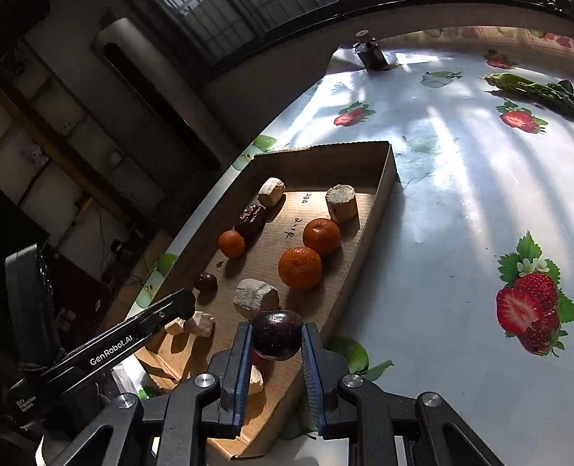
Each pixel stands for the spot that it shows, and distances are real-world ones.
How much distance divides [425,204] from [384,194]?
40 mm

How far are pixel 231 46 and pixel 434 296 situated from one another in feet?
6.787

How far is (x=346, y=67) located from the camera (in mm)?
542

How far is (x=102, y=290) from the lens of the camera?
4.945 feet

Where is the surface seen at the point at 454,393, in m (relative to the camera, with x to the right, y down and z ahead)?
(0.105, 0.094, 0.114)

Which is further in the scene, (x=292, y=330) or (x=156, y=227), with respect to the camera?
(x=156, y=227)

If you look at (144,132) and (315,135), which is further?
(144,132)

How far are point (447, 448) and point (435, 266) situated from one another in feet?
0.512

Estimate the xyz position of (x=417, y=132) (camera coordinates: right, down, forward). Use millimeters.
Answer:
(164, -130, 287)

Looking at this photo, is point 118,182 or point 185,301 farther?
point 118,182

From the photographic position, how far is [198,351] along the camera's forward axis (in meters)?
0.232

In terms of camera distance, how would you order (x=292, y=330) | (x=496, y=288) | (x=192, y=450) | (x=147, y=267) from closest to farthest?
(x=192, y=450)
(x=292, y=330)
(x=496, y=288)
(x=147, y=267)

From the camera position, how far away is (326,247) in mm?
219

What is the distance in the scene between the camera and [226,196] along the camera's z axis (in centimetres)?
34.2

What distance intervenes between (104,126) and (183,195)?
86.9cm

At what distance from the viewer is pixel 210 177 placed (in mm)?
1931

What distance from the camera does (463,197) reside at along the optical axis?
0.198 m

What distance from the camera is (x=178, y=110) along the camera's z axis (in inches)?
62.22

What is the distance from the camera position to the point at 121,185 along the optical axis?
5.358 feet

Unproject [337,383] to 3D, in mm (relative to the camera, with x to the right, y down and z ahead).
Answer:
(17, 48, 74)

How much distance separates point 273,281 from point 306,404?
11.8cm

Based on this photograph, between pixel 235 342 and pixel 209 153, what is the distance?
1920 mm

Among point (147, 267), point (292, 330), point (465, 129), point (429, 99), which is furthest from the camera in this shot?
point (147, 267)
